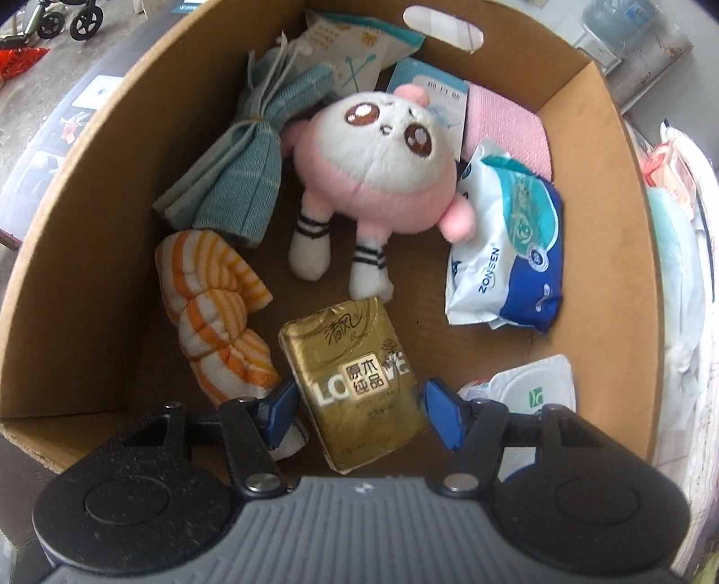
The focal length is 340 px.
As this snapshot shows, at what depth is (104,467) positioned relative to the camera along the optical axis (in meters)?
0.052

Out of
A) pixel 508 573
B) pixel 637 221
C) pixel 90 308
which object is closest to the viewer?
pixel 508 573

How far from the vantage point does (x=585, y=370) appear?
17.8cm

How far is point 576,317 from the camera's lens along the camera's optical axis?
19.9cm

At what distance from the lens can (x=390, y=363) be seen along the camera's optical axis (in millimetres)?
151

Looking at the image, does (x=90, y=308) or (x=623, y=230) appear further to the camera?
(x=623, y=230)

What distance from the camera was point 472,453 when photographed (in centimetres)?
7.2

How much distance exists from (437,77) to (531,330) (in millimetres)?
227

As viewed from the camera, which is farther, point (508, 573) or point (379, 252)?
point (379, 252)

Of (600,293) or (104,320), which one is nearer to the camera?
(104,320)

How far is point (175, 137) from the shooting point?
13.7 centimetres

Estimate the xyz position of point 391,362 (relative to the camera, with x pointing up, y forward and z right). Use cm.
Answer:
(-2.5, 15.1, 1.2)

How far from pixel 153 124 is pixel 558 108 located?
0.339 m

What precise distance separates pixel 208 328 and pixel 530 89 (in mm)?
354

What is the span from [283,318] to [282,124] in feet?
0.361

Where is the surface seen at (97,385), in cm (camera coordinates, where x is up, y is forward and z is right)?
(-3.8, 12.3, -13.2)

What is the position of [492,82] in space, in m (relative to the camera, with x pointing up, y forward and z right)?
(0.226, 0.267, 0.128)

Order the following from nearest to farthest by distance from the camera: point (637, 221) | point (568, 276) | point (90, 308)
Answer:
point (90, 308) → point (637, 221) → point (568, 276)

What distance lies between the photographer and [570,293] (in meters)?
0.209

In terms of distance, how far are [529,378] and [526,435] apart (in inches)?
3.13

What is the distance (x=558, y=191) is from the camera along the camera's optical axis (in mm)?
242

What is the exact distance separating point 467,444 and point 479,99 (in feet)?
0.926

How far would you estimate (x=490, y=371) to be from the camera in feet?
0.718
